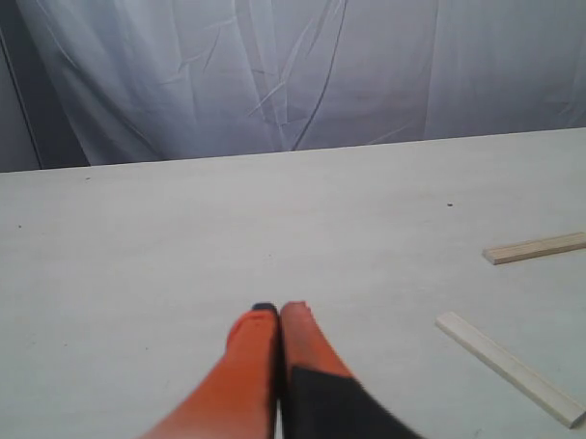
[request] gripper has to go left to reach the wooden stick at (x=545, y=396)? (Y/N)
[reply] N
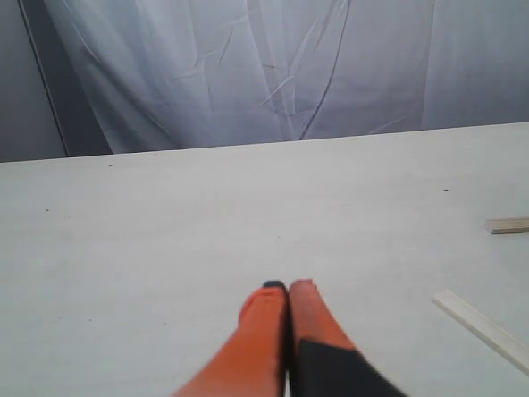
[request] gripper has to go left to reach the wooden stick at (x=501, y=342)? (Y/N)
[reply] N
